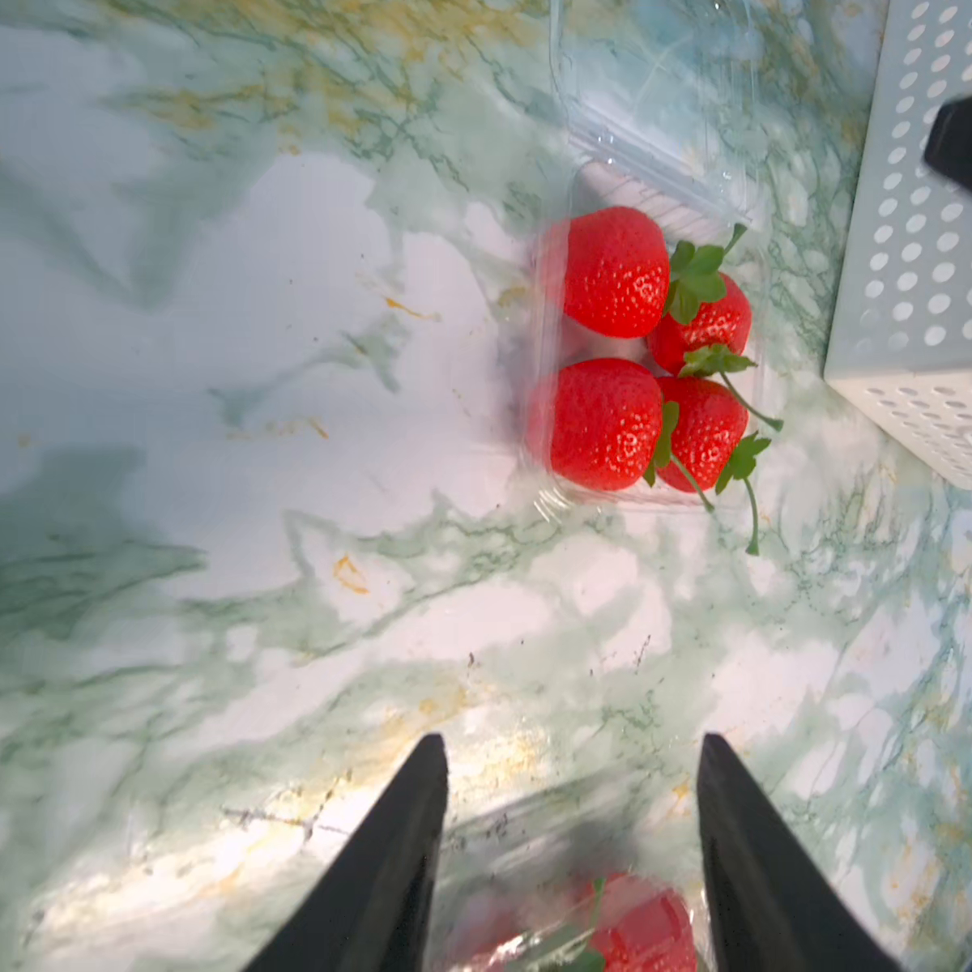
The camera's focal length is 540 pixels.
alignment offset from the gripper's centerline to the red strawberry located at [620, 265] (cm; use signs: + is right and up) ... (2, 6)
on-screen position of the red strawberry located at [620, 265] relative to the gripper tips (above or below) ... above
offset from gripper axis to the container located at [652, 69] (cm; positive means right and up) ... (4, 12)
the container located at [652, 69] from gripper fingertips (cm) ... 23
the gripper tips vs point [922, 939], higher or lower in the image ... higher
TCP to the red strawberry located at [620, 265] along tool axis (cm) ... 12
